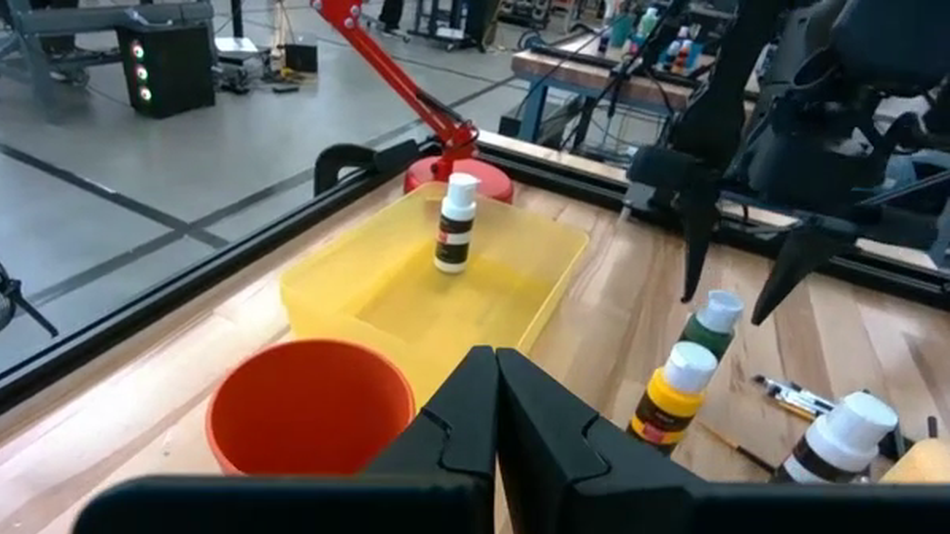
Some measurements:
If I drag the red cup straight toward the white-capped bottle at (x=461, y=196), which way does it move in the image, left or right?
right
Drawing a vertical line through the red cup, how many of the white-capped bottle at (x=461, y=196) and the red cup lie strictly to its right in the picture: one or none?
one
